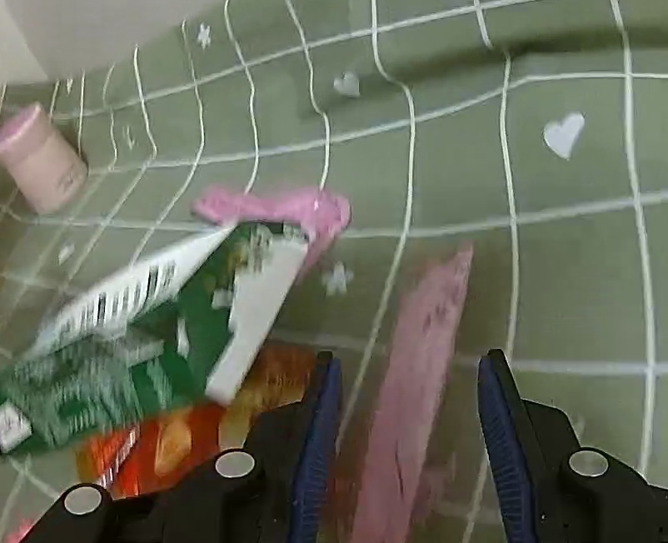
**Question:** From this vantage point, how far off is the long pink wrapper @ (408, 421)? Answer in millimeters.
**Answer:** 142mm

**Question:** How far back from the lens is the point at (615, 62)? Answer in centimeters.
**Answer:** 14.0cm

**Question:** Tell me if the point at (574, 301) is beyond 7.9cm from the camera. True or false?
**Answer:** True

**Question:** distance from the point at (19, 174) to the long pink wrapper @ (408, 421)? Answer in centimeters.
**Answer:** 32.2cm

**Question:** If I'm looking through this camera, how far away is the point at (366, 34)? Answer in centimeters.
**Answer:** 19.4cm

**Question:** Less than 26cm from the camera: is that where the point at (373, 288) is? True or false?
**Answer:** True

